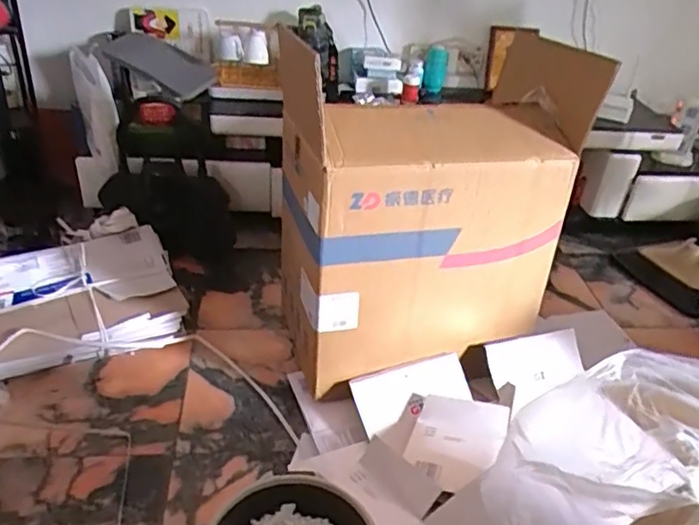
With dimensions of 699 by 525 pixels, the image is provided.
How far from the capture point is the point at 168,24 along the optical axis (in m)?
1.717

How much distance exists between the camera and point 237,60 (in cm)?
185.7

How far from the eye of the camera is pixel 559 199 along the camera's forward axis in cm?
120.4

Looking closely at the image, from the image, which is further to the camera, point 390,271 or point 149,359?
point 149,359

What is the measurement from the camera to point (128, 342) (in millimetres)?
1318

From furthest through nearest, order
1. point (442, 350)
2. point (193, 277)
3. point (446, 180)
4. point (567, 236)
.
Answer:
1. point (567, 236)
2. point (193, 277)
3. point (442, 350)
4. point (446, 180)

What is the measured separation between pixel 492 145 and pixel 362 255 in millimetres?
355

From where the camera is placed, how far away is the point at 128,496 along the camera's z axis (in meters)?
1.081

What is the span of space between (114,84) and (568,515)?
1.536 meters

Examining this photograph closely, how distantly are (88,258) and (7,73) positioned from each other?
507 millimetres

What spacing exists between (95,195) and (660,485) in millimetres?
1509

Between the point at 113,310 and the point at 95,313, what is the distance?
3.8cm

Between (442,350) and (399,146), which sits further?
(442,350)

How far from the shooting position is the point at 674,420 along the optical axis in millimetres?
652

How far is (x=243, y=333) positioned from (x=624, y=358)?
92.1 cm

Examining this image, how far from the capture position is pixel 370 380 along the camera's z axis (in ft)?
4.156

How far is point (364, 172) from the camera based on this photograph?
1057mm

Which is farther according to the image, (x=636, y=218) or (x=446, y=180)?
(x=636, y=218)

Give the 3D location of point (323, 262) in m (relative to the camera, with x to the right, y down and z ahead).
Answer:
(-0.049, -0.001, 1.118)

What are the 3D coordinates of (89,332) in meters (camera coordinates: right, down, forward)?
(-0.563, 0.152, 1.269)

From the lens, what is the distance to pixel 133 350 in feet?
4.372

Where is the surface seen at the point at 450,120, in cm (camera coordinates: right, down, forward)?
(20.0, -28.1, 115.4)

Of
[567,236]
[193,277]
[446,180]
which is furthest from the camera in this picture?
[567,236]
